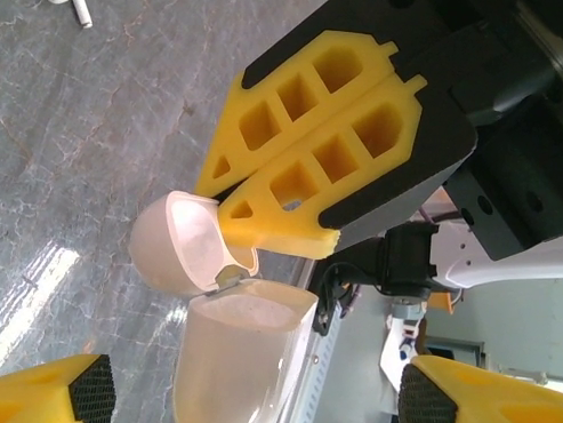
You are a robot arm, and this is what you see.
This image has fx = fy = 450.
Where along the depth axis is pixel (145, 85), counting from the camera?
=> 29.4 cm
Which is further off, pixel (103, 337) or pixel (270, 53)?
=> Pixel (103, 337)
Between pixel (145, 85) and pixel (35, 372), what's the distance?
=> 24.8 cm
